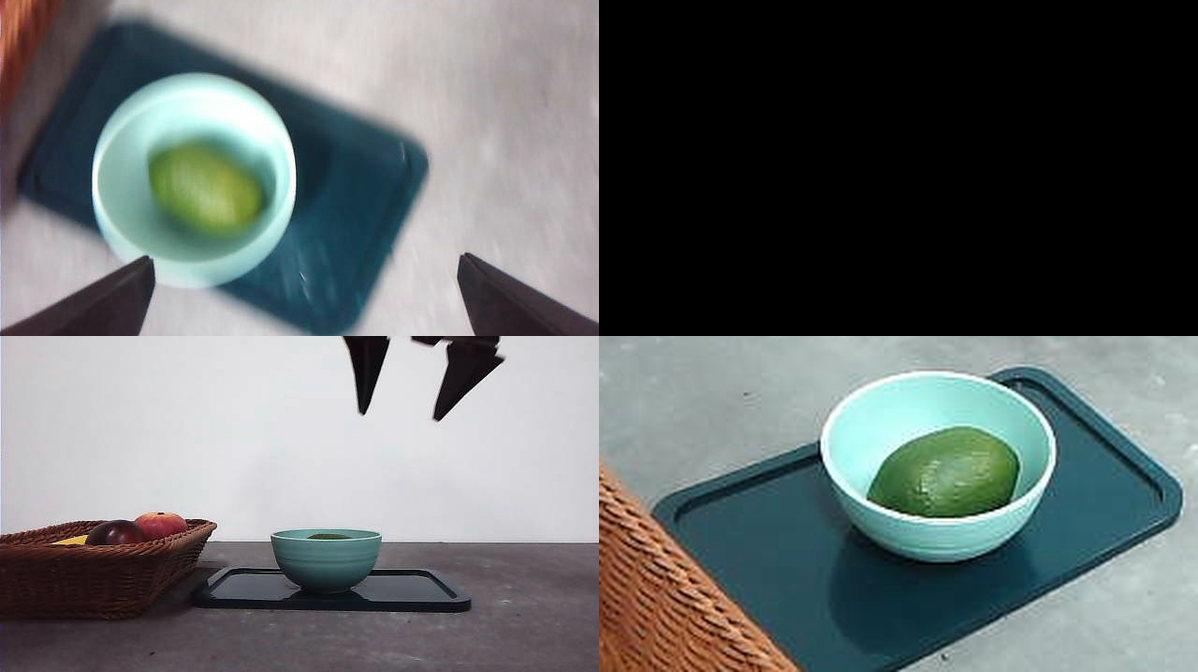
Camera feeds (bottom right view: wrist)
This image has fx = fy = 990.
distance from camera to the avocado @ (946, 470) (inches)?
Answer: about 19.9 inches
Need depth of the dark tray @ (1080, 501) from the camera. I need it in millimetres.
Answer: about 571 millimetres
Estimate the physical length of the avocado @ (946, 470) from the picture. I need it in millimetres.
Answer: about 73 millimetres
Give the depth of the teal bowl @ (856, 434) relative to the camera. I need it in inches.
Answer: about 20.8 inches
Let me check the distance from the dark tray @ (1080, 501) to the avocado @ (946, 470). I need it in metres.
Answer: about 0.097 metres
